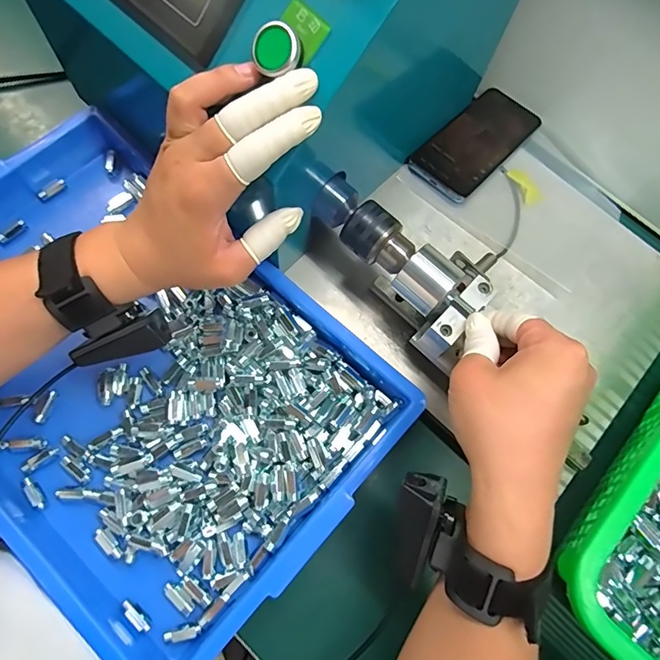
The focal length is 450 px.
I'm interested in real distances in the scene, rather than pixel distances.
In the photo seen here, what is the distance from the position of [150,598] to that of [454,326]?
30.7 cm

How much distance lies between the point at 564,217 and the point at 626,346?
0.141 m

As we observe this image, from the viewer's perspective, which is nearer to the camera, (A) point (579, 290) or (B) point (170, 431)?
(B) point (170, 431)

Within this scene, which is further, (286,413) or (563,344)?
(286,413)

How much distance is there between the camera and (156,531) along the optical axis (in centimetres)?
35.4

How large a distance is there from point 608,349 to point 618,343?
0.013 meters

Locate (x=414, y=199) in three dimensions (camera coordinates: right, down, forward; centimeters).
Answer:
(8.5, -13.1, 45.6)

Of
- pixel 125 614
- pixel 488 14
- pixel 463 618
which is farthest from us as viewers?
pixel 488 14

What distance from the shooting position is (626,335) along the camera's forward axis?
0.436 metres

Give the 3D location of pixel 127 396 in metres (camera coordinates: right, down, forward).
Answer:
(-0.175, 0.058, 0.393)

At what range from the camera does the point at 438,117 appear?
0.473m

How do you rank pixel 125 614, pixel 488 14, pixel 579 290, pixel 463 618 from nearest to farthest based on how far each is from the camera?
pixel 463 618
pixel 125 614
pixel 488 14
pixel 579 290

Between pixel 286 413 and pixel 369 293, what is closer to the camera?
pixel 286 413

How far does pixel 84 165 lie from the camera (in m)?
0.462

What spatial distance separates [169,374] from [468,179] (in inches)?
13.39

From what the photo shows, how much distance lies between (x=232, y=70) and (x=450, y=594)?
0.333 m

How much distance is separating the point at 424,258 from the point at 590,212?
0.250 meters

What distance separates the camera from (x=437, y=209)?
1.487 ft

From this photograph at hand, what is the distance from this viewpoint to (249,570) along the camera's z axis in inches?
13.67

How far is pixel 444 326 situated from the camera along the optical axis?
0.338 meters

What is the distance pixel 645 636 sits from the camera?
0.358 meters

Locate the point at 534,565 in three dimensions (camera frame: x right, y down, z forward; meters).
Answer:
(0.112, 0.130, 0.250)

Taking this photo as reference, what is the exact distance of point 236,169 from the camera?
26.6 cm
